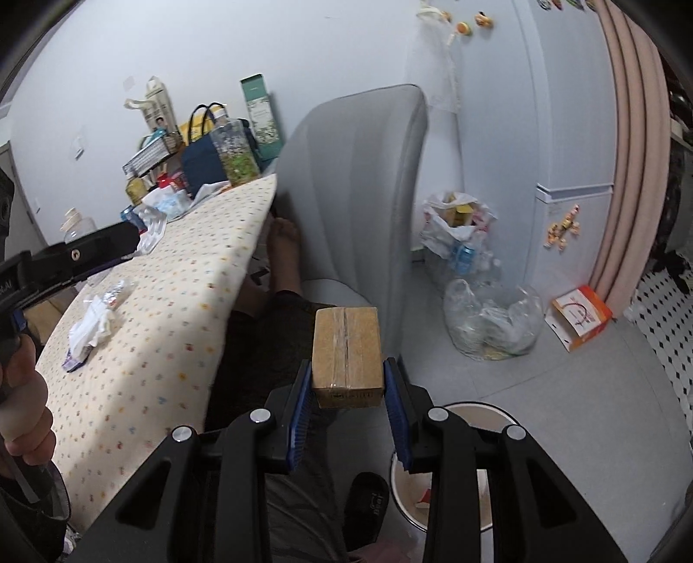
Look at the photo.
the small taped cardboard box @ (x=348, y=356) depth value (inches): 5
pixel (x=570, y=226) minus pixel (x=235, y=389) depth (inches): 10
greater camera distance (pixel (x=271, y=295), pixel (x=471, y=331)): pixel (x=471, y=331)
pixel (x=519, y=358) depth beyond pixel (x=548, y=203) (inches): 10
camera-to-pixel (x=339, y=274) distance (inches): 27
